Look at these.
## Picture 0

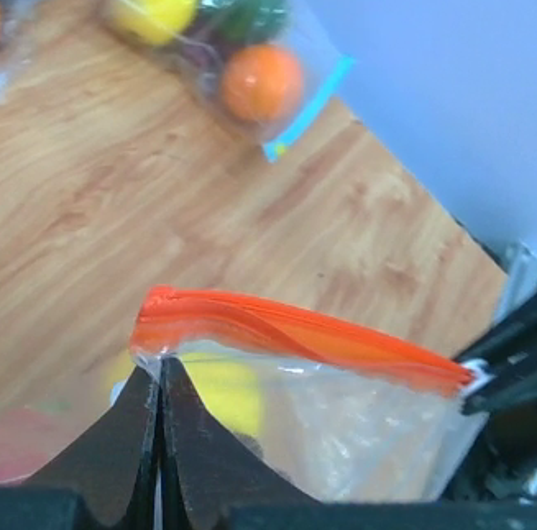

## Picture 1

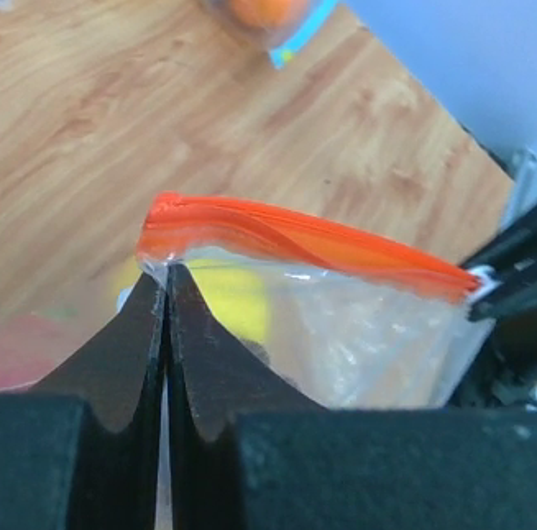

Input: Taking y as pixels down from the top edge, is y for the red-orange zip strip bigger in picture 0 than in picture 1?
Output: Yes
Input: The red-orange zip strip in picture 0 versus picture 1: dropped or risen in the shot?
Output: Dropped
